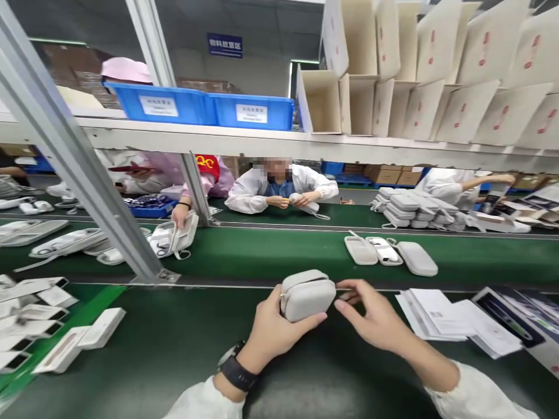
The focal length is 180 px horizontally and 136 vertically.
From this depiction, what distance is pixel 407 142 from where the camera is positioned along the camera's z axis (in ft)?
0.914

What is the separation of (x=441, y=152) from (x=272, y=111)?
0.303 meters

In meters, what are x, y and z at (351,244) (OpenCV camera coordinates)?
(0.283, 0.183, 0.682)

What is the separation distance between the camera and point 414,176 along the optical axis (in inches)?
129.61

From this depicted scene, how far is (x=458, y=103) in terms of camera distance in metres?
0.242

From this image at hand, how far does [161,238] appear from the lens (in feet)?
2.163

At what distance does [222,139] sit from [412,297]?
65.2 cm

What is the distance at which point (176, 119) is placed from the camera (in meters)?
0.320

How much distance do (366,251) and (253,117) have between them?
638 mm

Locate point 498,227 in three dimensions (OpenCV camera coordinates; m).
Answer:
(1.143, 0.126, 0.833)

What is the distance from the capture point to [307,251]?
0.659 metres

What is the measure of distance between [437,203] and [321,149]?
0.869 metres

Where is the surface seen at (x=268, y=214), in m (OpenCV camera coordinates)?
(-0.053, 0.035, 0.975)

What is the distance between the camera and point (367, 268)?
591mm

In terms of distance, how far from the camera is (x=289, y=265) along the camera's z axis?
2.043 ft

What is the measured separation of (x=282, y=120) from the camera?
0.311 meters

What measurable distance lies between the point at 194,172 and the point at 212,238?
354 mm
